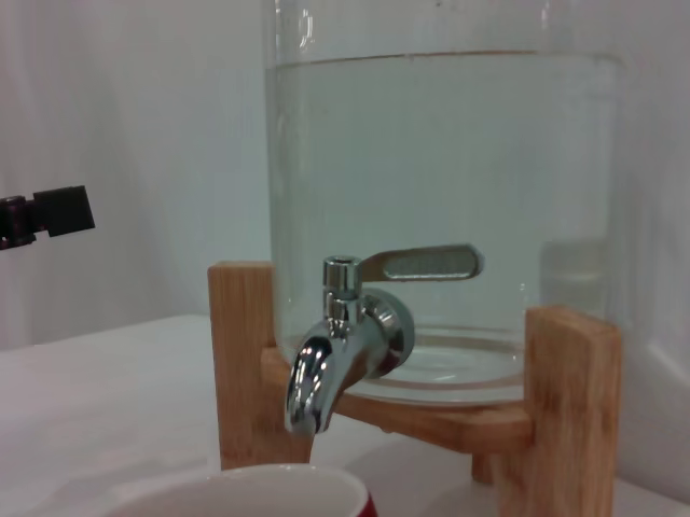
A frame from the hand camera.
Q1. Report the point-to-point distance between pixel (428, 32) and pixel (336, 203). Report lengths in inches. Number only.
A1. 2.7

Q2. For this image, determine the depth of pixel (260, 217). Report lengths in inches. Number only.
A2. 25.3

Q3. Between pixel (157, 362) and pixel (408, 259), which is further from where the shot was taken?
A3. pixel (157, 362)

